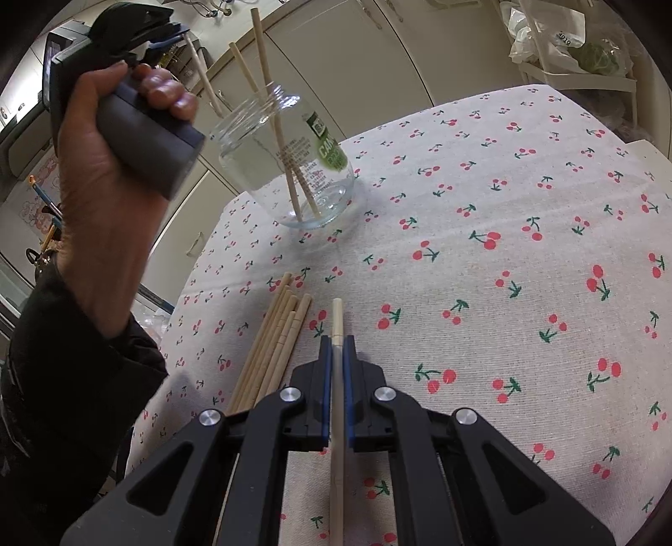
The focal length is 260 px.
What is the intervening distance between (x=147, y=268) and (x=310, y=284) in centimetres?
110.7

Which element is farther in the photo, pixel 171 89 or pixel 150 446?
pixel 150 446

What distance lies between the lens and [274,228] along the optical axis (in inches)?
10.23

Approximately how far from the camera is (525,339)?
87 mm

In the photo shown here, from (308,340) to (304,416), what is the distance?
8.4 cm

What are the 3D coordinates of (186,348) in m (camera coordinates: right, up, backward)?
(-0.158, -0.070, -0.229)

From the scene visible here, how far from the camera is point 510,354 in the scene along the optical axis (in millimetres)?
87

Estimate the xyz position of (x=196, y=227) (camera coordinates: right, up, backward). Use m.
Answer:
(-0.711, 0.272, -1.138)

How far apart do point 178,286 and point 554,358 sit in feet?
4.20

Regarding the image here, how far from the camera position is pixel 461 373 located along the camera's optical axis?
96mm

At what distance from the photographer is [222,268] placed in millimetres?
278

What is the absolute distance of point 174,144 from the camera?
0.306ft

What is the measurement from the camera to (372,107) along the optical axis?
0.77 metres

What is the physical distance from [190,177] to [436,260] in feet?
4.52

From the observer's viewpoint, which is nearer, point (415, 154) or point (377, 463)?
point (377, 463)

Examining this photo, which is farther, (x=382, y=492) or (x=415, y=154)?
(x=415, y=154)

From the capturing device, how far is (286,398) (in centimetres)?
7.5

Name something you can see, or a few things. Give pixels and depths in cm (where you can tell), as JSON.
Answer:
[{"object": "cherry-print cloth", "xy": [504, 251], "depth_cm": 11.2}, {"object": "clear glass jar", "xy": [290, 164]}]
